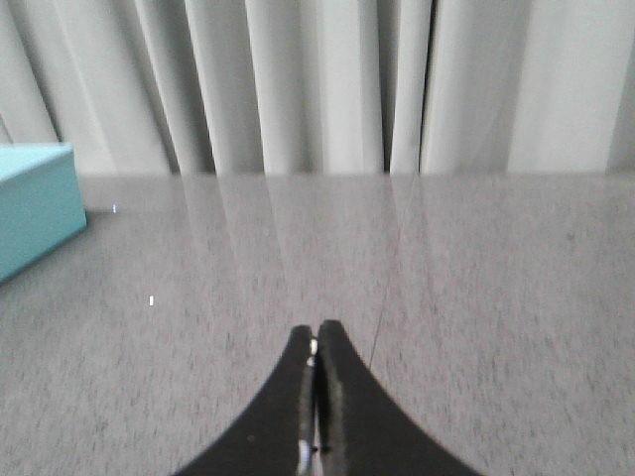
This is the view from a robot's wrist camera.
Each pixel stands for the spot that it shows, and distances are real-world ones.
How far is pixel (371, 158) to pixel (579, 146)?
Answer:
~26.6 cm
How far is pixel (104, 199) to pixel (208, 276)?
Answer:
~32.0 cm
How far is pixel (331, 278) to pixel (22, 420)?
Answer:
~26.4 cm
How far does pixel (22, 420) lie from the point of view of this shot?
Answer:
~33.5 cm
